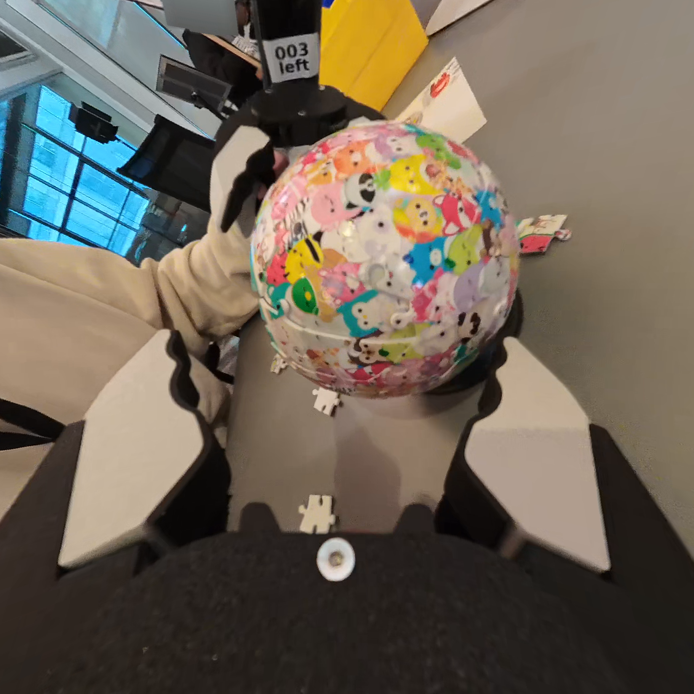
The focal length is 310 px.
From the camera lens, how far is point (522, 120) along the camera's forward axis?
22.4cm

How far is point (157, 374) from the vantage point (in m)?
0.091

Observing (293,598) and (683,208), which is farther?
(683,208)

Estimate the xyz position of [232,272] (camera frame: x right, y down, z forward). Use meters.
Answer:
(-0.147, -0.094, 0.384)

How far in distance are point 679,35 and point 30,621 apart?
1.063 ft

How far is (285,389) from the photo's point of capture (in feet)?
1.071

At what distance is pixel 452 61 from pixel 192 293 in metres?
0.406

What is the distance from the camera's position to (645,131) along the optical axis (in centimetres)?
15.9

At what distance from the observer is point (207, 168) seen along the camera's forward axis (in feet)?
4.219

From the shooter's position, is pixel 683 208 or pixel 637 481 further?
pixel 683 208

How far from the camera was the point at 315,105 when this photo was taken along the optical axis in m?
0.225

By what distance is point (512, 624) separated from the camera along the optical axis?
43 millimetres

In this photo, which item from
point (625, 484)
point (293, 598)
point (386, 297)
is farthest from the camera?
point (386, 297)

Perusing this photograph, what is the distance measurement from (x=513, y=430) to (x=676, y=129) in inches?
7.21

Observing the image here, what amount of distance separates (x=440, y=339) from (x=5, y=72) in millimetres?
5217

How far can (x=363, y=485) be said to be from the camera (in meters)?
0.204

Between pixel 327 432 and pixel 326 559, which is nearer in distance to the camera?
pixel 326 559

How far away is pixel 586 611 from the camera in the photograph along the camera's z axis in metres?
0.048

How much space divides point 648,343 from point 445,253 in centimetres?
9.7

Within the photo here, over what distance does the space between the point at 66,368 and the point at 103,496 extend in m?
0.342

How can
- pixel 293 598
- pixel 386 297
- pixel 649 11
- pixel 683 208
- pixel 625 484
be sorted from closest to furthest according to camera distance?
pixel 293 598 → pixel 625 484 → pixel 386 297 → pixel 683 208 → pixel 649 11

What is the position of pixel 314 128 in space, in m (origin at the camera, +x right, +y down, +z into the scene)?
(-0.025, -0.162, 0.225)

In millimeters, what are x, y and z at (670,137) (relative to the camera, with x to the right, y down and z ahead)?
(153, -100, 150)
